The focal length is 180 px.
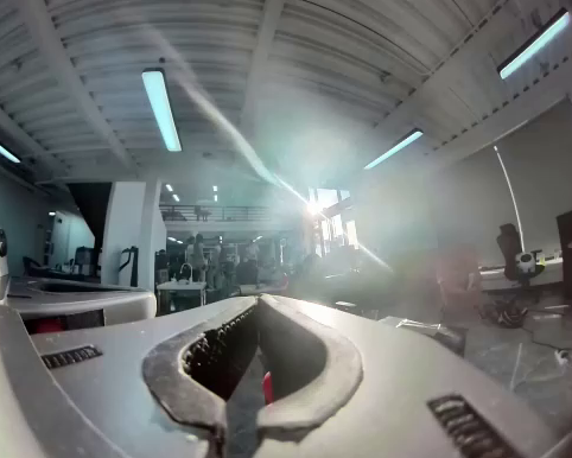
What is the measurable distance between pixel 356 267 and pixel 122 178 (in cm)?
592.0

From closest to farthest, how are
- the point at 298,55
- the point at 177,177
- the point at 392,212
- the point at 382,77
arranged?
the point at 298,55, the point at 382,77, the point at 177,177, the point at 392,212

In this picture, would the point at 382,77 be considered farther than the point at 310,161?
No

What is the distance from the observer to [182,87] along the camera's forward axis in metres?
1.458

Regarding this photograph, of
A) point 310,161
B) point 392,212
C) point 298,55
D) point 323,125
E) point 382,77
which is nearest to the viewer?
point 298,55

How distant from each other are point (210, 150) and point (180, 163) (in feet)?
2.516

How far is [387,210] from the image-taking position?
15.166 feet

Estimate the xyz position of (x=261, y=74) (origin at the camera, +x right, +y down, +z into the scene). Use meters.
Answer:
(-0.198, -1.553, 1.406)

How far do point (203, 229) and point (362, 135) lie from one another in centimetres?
400.6

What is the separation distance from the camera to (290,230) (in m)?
4.683

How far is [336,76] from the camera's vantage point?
1.678 meters

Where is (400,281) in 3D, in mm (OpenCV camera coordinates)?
(2916, 1376, 4260)

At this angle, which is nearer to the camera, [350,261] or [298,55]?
[298,55]

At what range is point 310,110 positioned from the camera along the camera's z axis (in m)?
2.221

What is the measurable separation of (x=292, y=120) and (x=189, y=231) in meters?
3.471

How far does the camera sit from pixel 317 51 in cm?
134.2

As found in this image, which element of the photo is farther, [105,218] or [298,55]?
[105,218]

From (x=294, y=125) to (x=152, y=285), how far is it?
3615 mm

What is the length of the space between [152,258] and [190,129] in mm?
2314

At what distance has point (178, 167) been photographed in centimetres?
300.0

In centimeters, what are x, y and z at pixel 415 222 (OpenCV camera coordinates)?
(325.2, -9.1, 410.0)

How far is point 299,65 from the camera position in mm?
1502

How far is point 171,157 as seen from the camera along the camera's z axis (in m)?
2.697
